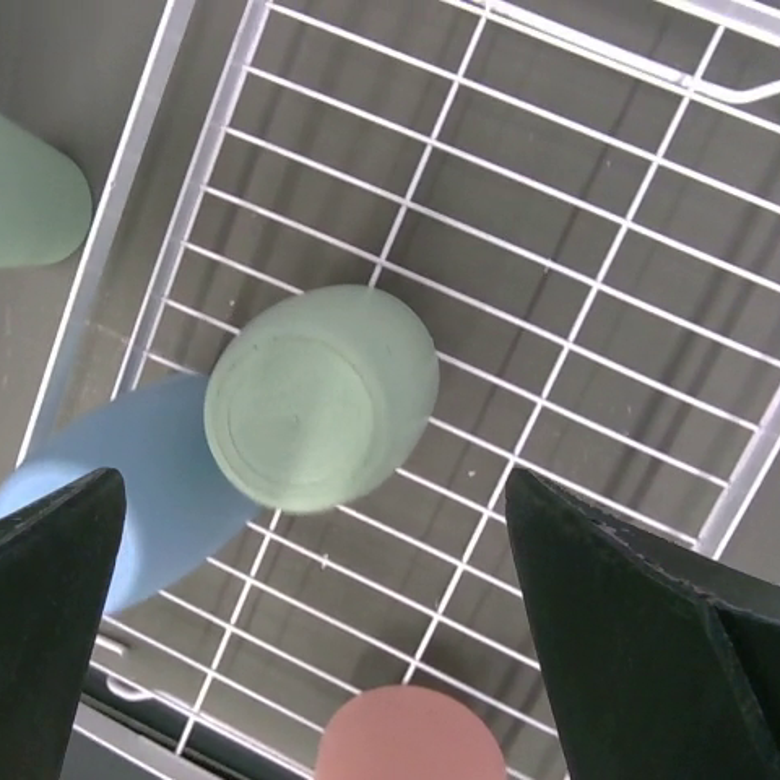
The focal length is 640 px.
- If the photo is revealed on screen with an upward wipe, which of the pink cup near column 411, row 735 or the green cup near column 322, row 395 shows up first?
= the pink cup
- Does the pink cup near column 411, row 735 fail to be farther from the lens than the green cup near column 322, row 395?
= no
